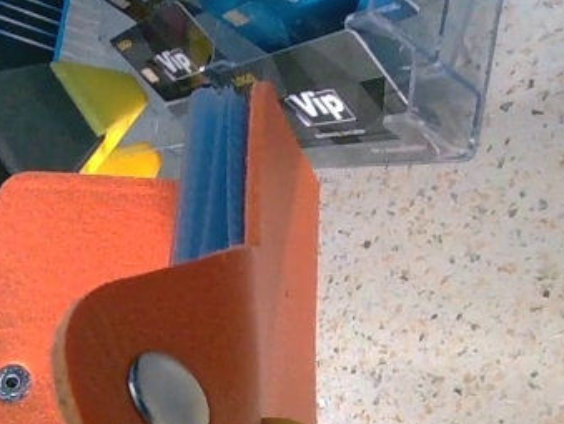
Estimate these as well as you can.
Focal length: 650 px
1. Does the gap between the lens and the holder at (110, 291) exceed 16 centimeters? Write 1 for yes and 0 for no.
0
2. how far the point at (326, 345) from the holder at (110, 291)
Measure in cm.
19.7 centimeters
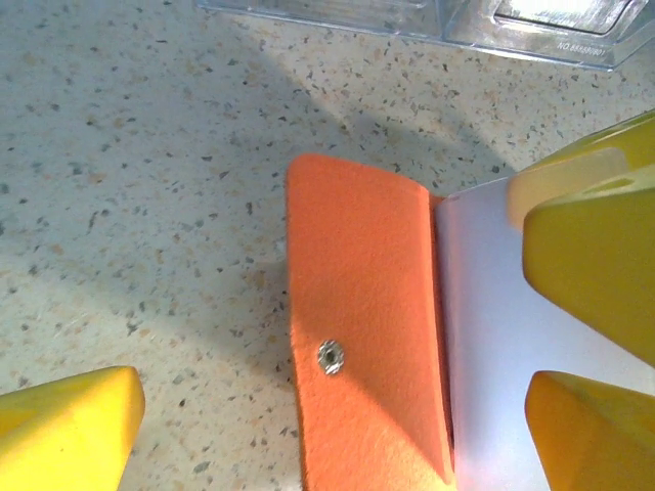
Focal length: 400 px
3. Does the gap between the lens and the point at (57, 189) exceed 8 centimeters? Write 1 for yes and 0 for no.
1
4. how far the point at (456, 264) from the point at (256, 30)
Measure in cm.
11.2 centimeters
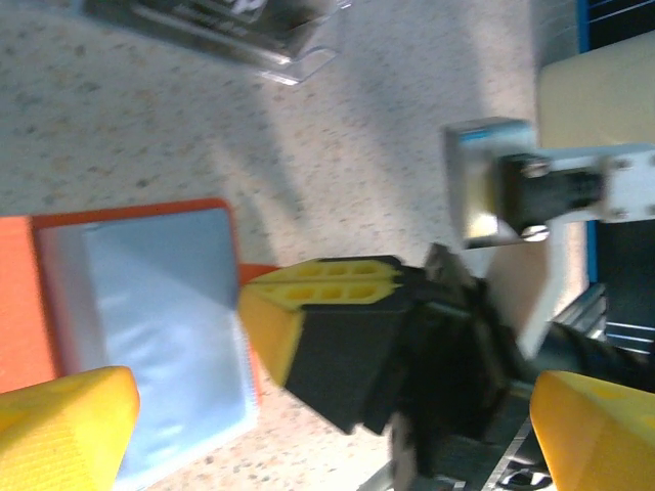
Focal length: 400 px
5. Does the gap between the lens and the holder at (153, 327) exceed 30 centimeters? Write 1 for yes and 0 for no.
0
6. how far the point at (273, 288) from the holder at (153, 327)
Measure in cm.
4.7 centimeters
